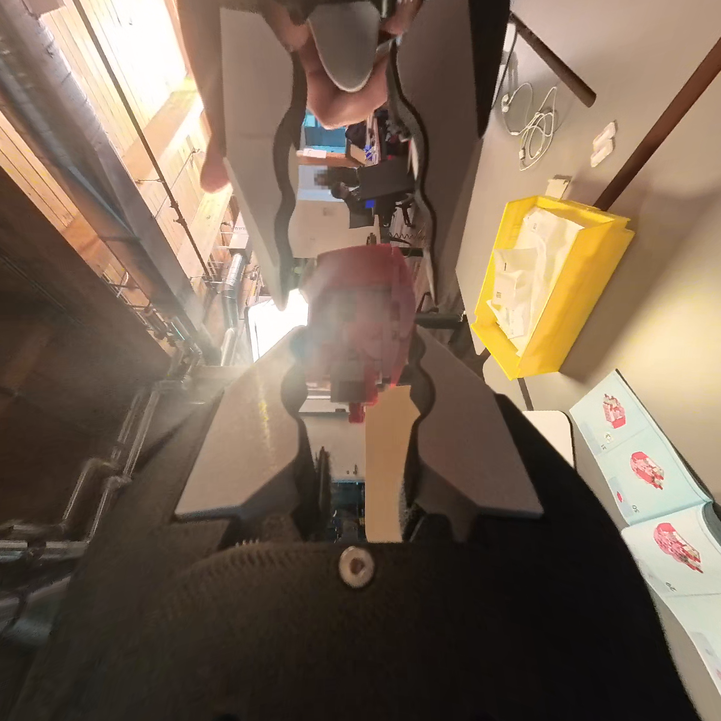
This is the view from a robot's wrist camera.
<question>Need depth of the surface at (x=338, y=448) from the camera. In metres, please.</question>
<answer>4.378 metres</answer>
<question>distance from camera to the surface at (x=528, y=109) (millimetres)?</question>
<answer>695 millimetres</answer>
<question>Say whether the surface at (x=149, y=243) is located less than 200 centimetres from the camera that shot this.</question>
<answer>No</answer>
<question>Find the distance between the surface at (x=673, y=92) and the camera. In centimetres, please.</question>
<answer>38.8 centimetres</answer>
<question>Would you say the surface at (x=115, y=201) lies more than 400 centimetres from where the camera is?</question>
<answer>No</answer>
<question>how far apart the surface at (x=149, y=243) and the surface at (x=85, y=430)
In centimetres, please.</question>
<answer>163.5 centimetres</answer>
